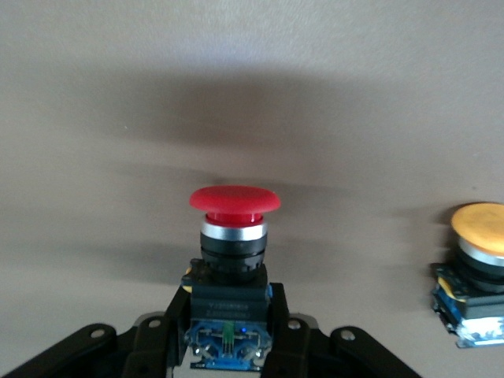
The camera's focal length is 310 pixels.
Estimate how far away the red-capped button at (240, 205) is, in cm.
13.0
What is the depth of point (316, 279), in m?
0.188
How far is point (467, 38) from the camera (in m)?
0.133
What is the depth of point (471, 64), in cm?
13.7
